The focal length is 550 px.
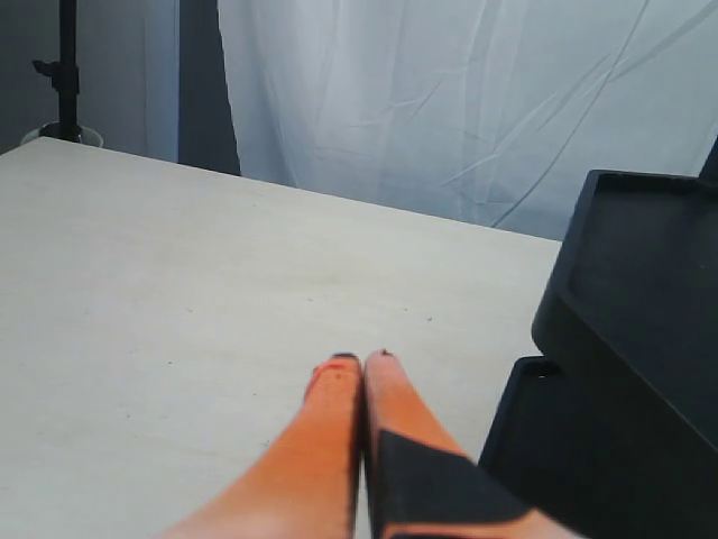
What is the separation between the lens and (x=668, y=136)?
0.750 m

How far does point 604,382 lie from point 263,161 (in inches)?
28.92

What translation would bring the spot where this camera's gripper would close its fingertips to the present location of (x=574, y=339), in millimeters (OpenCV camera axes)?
(78, 3, 84)

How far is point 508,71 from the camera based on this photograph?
0.745m

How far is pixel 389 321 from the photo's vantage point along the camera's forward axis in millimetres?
497

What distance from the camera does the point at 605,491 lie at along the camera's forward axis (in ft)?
1.053

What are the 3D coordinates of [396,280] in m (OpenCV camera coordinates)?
(0.040, 0.036, 0.566)

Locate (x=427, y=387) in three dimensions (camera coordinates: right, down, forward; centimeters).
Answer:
(5.5, 11.0, 42.6)

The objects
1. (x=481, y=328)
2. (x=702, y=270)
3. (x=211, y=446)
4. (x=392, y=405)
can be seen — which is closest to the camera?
(x=392, y=405)

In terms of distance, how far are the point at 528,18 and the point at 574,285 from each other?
1.932 feet

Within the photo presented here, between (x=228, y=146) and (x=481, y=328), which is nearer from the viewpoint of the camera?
(x=481, y=328)

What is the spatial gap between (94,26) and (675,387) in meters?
1.017

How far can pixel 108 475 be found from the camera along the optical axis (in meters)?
0.315

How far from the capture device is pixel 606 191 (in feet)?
1.087

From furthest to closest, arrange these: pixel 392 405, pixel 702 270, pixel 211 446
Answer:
pixel 211 446 → pixel 702 270 → pixel 392 405

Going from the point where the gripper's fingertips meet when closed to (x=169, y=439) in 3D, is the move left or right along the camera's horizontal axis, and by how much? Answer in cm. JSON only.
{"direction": "left", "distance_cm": 11.7}

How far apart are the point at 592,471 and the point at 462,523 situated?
31.8 centimetres

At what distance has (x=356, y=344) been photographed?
18.09 inches

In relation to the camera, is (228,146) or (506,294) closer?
(506,294)

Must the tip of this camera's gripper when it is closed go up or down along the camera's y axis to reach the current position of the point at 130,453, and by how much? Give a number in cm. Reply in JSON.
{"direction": "down", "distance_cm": 9.2}

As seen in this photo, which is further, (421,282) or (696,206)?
(421,282)

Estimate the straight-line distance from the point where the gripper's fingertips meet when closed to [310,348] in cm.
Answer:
33.0

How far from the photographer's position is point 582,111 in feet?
2.472

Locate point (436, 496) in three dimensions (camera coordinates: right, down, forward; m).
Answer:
(0.010, 0.030, 0.066)

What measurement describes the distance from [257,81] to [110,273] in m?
0.429

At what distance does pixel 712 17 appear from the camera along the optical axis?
2.245 ft

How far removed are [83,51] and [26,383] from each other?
0.772m
